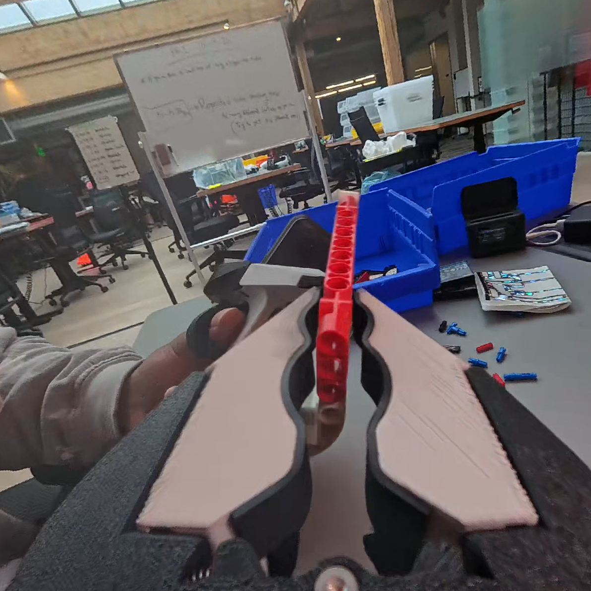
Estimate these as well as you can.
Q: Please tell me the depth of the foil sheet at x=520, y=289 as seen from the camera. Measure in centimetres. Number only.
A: 40.3
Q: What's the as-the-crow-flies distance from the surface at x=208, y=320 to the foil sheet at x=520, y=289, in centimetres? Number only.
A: 32.7
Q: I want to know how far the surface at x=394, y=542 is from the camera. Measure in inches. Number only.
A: 7.7
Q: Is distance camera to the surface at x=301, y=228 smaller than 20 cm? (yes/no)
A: no
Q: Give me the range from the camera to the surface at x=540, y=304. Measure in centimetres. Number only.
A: 36.3
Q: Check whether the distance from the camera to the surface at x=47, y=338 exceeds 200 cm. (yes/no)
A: yes
